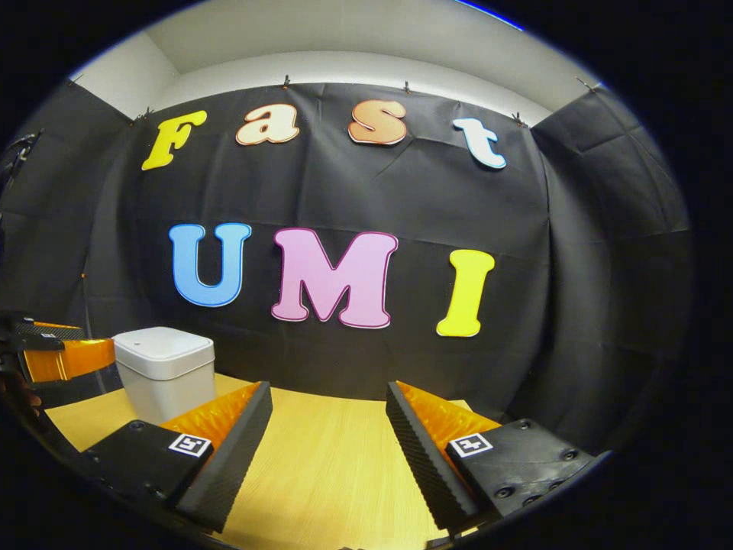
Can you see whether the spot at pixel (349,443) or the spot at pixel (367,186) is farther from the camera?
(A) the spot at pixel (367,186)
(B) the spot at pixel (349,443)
A
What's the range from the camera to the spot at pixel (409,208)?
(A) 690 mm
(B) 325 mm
A
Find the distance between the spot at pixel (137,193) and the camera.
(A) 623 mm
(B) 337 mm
A
